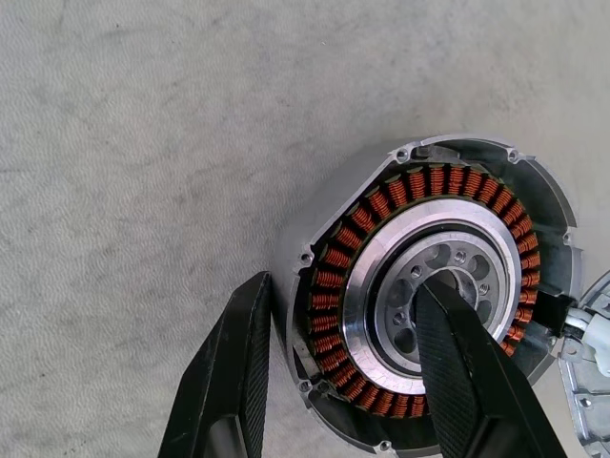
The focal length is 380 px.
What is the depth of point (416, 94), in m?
0.132
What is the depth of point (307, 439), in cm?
12.0
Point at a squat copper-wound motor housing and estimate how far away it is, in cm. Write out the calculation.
Pixel: (464, 210)
Edges: (293, 378), (558, 185)
Size in the image = √((558 − 293)² + (378 − 185)²) = 328 px
Real size ≈ 9.1 cm
Depth = focal length × real size / size in the image = 380 × 9.1 / 328 = 10.5 cm
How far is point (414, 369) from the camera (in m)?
0.100
